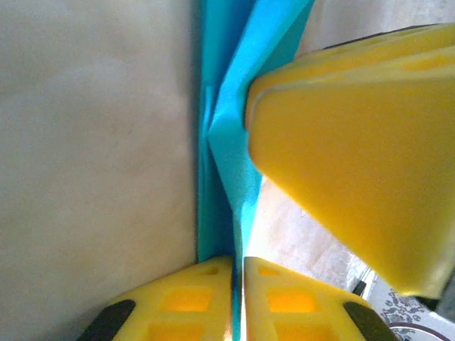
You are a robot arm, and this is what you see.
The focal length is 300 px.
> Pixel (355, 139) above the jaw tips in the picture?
Yes.
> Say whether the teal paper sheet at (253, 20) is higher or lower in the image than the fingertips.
Higher.
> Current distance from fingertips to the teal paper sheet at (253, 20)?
7.2 cm.
